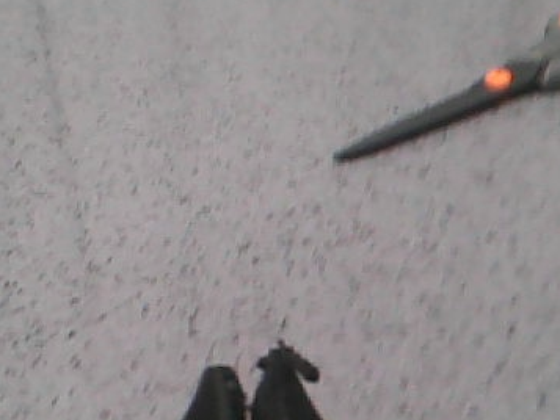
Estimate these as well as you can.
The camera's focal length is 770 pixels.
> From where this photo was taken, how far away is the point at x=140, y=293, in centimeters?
That's 21.7 cm.
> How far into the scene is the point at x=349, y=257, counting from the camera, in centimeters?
About 22.8 cm from the camera.
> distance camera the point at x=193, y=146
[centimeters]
It's roughly 29.0 cm from the lens.
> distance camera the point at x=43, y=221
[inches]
It's roughly 9.8 in from the lens.
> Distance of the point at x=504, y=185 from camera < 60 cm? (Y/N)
Y.
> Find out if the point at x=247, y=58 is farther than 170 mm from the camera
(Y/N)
Y.
